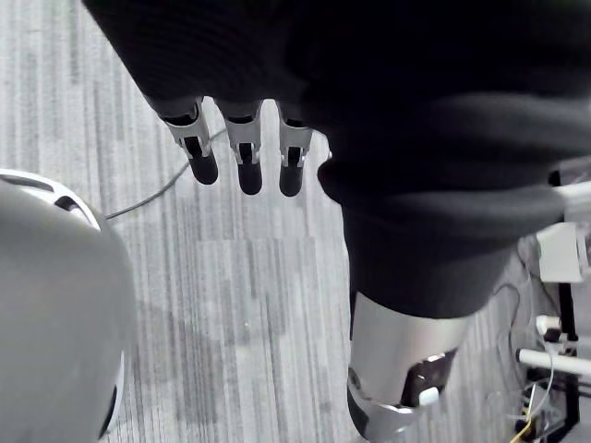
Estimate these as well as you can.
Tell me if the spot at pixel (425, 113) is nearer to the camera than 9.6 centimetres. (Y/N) Y.
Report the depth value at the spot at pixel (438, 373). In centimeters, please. 6.8
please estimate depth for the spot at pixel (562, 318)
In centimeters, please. 132.2
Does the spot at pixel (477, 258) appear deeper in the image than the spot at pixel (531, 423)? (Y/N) N.
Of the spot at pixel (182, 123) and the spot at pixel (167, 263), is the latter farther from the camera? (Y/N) Y.
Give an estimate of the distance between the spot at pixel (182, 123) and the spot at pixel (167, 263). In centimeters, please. 50.6
